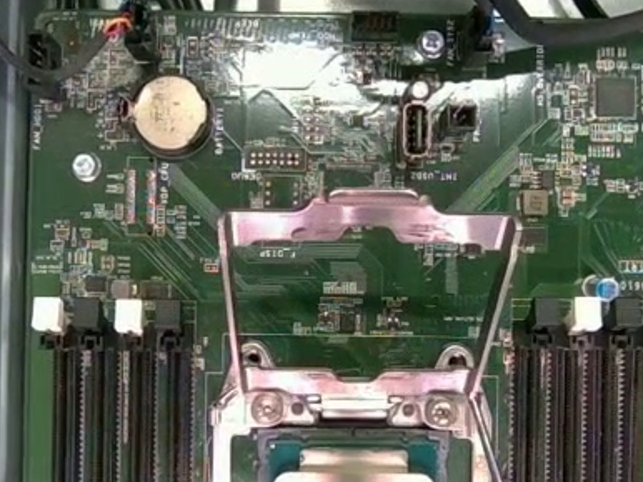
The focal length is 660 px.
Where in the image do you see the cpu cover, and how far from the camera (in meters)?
(367,209), 0.131 meters

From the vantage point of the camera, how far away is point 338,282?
0.595ft

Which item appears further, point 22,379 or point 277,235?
point 22,379

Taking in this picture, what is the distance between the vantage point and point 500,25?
7.36 inches

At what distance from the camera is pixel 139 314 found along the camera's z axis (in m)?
0.162

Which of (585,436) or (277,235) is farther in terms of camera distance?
(585,436)

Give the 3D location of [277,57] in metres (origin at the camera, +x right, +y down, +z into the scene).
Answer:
(-0.012, -0.051, 0.186)

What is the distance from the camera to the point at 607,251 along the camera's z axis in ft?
0.602

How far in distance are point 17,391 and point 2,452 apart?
0.016m

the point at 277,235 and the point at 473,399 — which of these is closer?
the point at 277,235

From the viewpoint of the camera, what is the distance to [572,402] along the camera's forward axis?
17.6 centimetres

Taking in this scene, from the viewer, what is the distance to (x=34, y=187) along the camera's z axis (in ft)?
0.596

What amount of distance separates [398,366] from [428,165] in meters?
0.056

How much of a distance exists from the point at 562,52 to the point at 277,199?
89 mm

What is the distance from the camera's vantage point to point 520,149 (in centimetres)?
18.5

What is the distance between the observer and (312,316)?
181mm

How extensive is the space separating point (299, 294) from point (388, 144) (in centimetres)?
4.8

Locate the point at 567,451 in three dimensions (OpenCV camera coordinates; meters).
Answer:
(0.066, 0.057, 0.176)
